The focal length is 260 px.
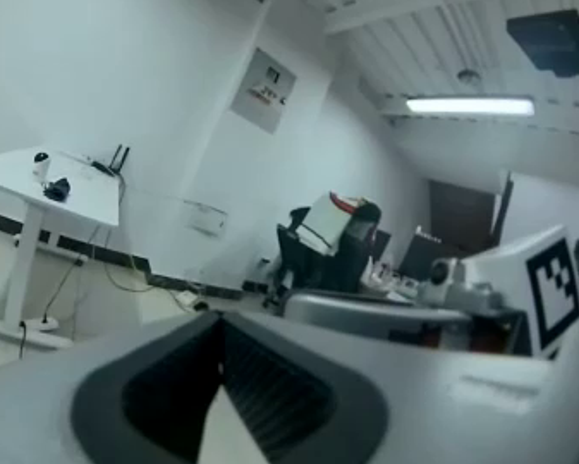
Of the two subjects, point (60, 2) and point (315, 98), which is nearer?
point (60, 2)

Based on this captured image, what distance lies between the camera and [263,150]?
208.0cm

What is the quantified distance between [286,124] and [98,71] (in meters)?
1.572

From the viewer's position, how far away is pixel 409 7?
143.3cm

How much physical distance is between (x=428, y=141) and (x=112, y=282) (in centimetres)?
393.9

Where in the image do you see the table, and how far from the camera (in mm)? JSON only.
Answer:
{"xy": [19, 172], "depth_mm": 596}

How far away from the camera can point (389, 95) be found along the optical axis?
10.238 feet

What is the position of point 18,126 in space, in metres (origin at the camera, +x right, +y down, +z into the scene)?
(-1.774, -0.660, 0.995)

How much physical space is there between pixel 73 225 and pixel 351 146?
299.6 cm

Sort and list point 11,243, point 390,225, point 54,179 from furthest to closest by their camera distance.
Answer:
1. point 390,225
2. point 11,243
3. point 54,179

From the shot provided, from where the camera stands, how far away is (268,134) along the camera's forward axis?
205.7cm

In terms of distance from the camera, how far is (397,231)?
445.3 centimetres

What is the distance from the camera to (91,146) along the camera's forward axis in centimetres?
139.6

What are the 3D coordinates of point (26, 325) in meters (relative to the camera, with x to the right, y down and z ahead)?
(-1.141, 0.508, 0.780)

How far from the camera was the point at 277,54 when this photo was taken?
1839mm

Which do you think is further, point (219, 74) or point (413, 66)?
point (413, 66)

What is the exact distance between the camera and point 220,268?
7.367 feet

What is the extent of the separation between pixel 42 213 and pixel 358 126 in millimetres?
3210
